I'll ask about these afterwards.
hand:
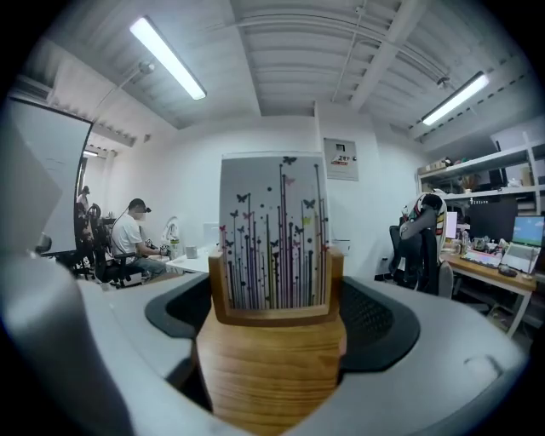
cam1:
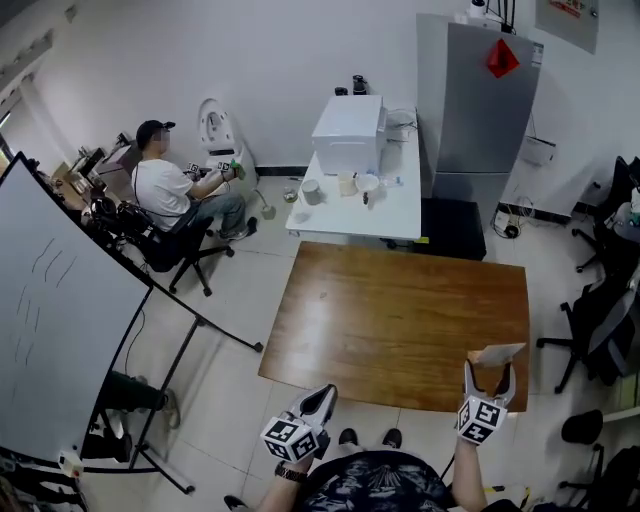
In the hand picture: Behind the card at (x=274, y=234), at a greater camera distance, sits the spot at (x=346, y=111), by 58.0 in.
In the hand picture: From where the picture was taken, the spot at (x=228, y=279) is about 3.8 in away.
